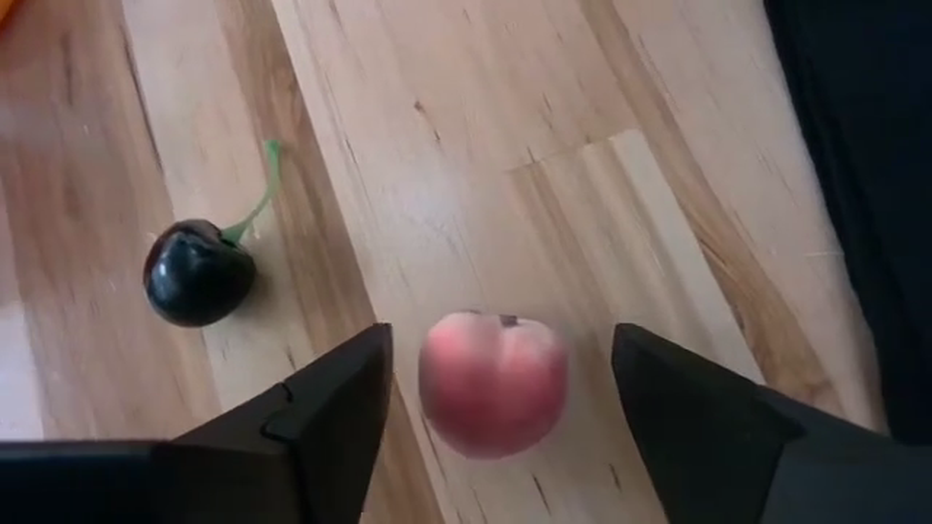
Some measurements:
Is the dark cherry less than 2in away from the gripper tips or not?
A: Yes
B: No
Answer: B
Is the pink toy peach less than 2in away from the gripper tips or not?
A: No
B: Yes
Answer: B
